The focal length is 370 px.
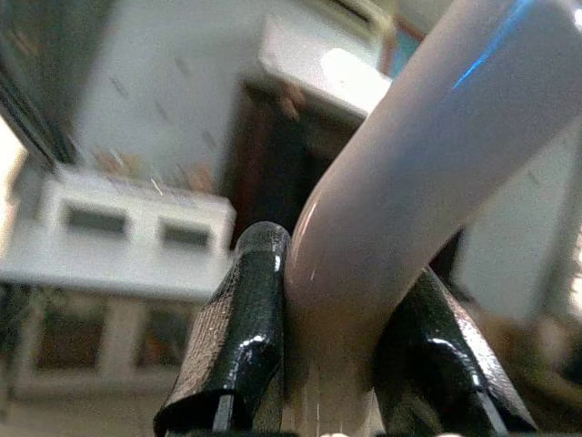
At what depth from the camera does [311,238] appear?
6.3 cm

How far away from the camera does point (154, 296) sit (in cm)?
82.6

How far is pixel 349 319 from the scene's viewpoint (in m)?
0.063

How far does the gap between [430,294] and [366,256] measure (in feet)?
0.044

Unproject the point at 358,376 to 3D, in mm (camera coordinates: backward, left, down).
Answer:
(-69, -13, 30)

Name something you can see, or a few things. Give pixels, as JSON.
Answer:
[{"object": "white cabinet", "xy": [119, 238]}, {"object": "pale curved dustpan handle", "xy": [409, 182]}]

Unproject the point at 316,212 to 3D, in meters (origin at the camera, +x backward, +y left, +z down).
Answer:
(-0.063, -0.005, 0.000)

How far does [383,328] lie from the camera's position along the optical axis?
65mm

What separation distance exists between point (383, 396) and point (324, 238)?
30 millimetres

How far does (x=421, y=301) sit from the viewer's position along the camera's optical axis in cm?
6.0

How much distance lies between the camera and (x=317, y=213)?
6.3cm

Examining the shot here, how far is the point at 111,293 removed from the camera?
0.802 metres

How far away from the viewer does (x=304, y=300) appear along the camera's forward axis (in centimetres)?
6.4
